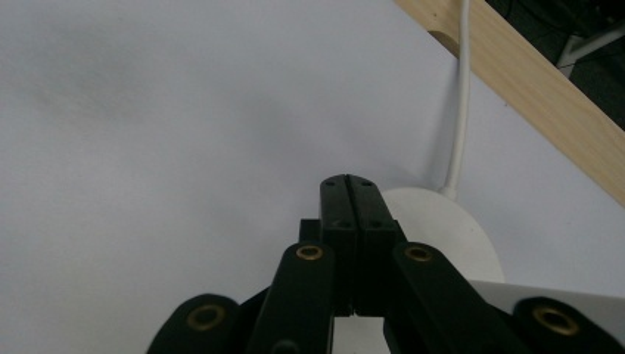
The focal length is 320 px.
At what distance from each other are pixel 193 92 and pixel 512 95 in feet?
0.784

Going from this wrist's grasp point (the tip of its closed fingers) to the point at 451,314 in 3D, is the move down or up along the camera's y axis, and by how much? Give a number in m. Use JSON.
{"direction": "down", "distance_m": 0.017}

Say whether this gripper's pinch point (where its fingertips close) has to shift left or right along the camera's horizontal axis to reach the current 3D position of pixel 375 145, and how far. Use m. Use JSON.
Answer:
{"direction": "right", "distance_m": 0.027}

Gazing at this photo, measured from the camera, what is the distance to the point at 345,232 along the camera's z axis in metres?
0.077

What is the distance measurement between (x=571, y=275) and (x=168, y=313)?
241 millimetres

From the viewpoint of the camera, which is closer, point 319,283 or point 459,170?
point 319,283

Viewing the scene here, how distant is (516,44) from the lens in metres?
0.267

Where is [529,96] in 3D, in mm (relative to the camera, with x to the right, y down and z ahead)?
(177, -65, 259)

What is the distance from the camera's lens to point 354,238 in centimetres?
7.7

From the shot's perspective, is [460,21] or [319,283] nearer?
[319,283]

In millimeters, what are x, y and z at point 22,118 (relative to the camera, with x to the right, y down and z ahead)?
(-124, -25, 137)

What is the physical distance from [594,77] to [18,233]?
1763 millimetres

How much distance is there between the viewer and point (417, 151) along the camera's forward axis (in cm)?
19.1

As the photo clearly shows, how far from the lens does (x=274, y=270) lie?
152 mm

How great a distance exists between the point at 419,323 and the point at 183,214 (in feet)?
0.391

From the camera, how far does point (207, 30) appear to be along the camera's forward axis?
0.554 ft

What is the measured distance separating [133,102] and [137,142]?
0.020 m

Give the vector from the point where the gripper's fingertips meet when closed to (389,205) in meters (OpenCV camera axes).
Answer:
(0.027, 0.007, 0.036)

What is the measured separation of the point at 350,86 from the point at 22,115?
0.516ft

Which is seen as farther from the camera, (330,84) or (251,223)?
(330,84)

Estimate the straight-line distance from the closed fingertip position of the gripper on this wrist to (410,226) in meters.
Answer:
0.055

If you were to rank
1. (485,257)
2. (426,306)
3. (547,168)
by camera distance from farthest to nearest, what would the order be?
(547,168) > (485,257) > (426,306)

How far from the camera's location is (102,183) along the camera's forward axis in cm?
14.0

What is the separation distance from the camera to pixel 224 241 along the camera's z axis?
0.149m

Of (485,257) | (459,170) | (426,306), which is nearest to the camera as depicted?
(426,306)

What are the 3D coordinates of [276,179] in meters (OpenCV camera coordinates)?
(-0.018, 0.001, 0.162)

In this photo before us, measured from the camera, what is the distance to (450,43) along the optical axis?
246 mm
